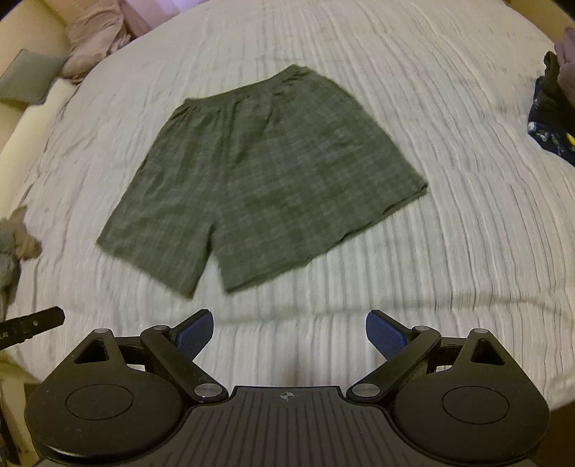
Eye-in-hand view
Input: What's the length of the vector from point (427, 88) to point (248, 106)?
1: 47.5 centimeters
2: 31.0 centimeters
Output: 2
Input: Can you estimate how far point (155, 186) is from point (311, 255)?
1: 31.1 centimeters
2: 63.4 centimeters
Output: 1
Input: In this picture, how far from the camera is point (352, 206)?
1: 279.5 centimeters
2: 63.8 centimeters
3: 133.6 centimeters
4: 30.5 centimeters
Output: 4
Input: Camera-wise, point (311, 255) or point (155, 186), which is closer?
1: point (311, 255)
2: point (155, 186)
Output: 1
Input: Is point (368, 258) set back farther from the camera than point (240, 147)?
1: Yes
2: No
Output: 2
